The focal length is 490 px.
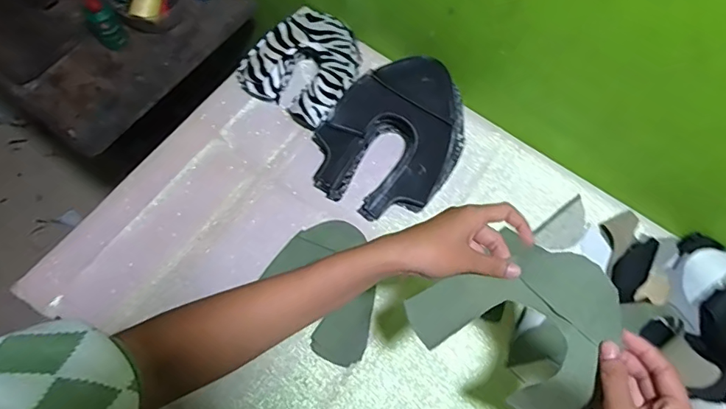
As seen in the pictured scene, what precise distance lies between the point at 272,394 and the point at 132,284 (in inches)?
9.66

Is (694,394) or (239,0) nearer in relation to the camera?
(694,394)

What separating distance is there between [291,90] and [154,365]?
0.51 m

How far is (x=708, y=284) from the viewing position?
2.172 feet

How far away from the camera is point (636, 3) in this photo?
18.48 inches

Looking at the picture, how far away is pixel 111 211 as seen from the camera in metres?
0.70

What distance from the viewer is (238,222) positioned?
2.380 feet

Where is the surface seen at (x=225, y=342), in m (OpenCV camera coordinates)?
(-0.109, 0.107, 0.395)

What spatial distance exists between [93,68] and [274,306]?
65.3 centimetres

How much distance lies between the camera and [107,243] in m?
0.70

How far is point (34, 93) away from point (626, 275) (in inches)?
37.82

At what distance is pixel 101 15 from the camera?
76.6 cm

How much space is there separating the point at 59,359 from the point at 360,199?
18.94 inches

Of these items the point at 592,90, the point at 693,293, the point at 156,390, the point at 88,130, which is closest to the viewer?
the point at 156,390

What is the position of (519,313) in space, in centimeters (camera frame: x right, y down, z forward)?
(21.1, 14.5, 67.3)

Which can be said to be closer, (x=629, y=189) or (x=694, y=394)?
(x=694, y=394)

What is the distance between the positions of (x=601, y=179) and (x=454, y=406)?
39.4 centimetres

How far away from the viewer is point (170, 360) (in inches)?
15.41

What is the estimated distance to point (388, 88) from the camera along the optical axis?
710mm

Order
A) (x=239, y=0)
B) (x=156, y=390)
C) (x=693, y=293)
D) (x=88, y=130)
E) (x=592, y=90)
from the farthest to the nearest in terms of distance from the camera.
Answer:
(x=239, y=0) → (x=88, y=130) → (x=693, y=293) → (x=592, y=90) → (x=156, y=390)

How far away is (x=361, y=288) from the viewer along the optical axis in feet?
1.36

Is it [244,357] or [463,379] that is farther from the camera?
[463,379]

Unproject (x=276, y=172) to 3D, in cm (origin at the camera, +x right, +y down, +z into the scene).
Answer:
(-13.3, -5.2, 74.8)
